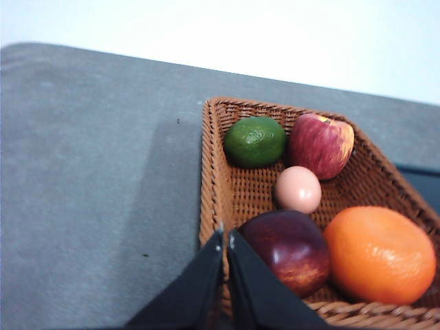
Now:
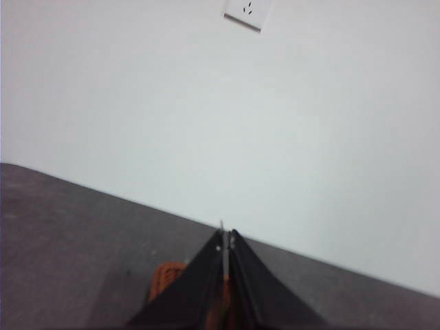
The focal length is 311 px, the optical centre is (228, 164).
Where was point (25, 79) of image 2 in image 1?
out of view
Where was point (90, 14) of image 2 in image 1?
out of view
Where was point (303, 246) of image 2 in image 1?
[361, 82]
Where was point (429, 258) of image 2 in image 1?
out of view
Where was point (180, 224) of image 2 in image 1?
[222, 77]
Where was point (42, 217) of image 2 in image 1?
[78, 82]
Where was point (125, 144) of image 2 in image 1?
out of view
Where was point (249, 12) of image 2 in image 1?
out of view
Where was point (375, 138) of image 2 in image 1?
out of view
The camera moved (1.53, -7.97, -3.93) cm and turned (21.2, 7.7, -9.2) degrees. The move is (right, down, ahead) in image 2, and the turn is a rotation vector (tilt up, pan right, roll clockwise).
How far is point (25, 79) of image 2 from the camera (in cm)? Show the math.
In image 1: out of view, so can't triangulate
Depth ≈ 65.8 cm
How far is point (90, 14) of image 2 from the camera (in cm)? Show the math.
In image 1: out of view, so can't triangulate
Depth ≈ 64.3 cm
